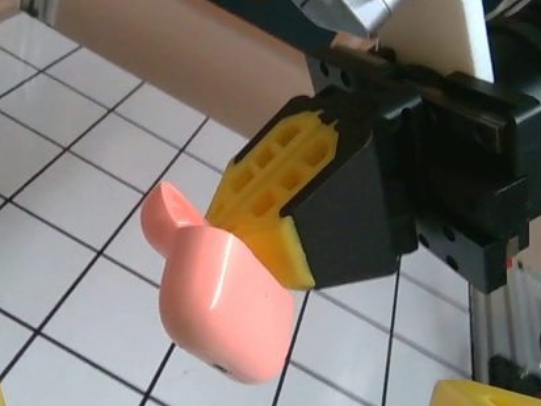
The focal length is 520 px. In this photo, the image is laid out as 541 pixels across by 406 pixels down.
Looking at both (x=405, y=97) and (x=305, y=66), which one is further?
(x=305, y=66)

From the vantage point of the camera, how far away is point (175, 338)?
13.6cm

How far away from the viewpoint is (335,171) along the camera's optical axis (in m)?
0.165

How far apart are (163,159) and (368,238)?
0.450 m

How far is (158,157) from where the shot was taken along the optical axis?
23.55 inches

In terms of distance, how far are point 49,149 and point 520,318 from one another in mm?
607

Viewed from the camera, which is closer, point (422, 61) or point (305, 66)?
point (422, 61)

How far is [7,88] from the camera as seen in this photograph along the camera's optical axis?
565 mm

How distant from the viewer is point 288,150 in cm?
18.8

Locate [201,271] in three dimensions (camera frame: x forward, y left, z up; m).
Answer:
(0.135, 0.018, -0.018)

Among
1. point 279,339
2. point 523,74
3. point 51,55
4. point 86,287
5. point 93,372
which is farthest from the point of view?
point 51,55

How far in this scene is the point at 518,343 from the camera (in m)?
0.650

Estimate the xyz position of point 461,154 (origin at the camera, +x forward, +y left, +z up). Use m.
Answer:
(0.179, -0.062, 0.016)

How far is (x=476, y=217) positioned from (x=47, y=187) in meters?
0.428

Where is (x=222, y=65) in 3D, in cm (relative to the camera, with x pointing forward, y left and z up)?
(73.6, 6.9, 19.5)

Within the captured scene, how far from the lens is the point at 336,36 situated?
67.8 cm

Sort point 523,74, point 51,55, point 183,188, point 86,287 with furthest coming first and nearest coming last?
point 51,55
point 183,188
point 86,287
point 523,74

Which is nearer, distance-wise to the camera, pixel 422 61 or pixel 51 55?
pixel 422 61

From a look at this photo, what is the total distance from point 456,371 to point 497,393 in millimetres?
531

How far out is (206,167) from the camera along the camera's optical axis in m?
0.624

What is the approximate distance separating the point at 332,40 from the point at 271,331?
0.590 meters

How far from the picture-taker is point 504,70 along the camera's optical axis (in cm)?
18.8

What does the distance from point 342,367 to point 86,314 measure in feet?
0.808
